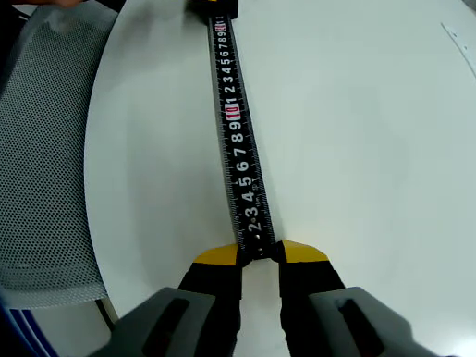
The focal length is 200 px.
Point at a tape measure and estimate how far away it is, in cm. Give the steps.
Pixel: (244, 183)
Endpoints: (219, 140), (252, 134)
Apparent size = sqrt((252 - 219)^2 + (140 - 134)^2) = 34 px
Actual size ≈ 2.2 cm
Depth = focal length * actual size / apparent size = 200 * 2.2 / 34 = 12.9 cm
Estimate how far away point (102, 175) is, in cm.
14.1
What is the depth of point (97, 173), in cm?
14.2
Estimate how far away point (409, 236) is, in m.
0.121
